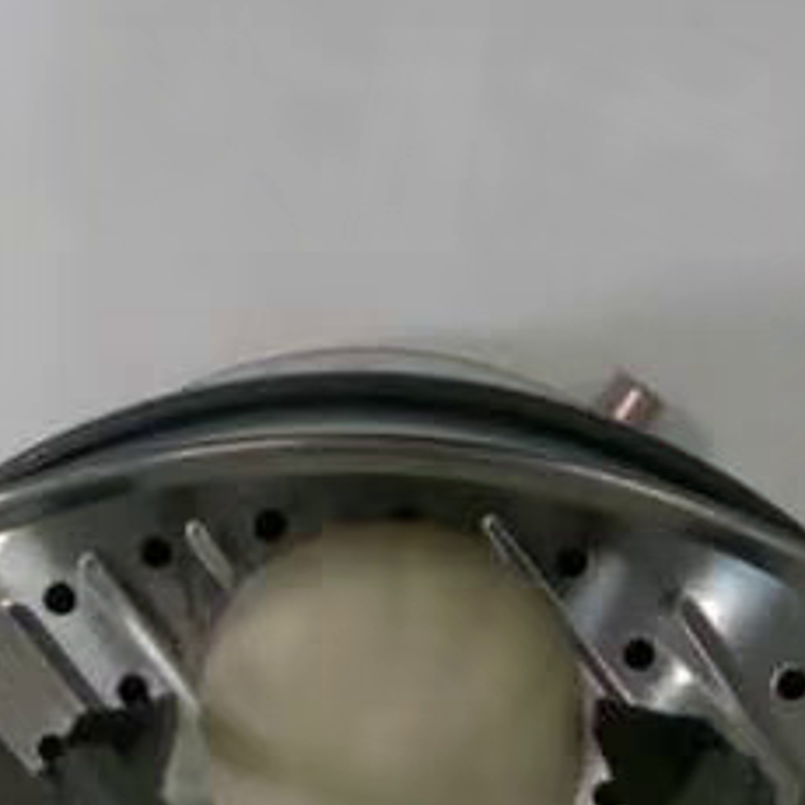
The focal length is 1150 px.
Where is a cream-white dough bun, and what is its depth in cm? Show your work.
Position in the image: (393, 673)
Endpoints: (201, 675), (582, 675)
Size in pixels = 582 − 201 = 381 px
Actual size ≈ 7.3 cm
Depth = focal length × actual size / size in pixels = 1150 × 7.3 / 381 = 22.0 cm
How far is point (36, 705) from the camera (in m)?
0.249
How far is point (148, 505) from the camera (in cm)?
23.6
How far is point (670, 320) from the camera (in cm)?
37.7
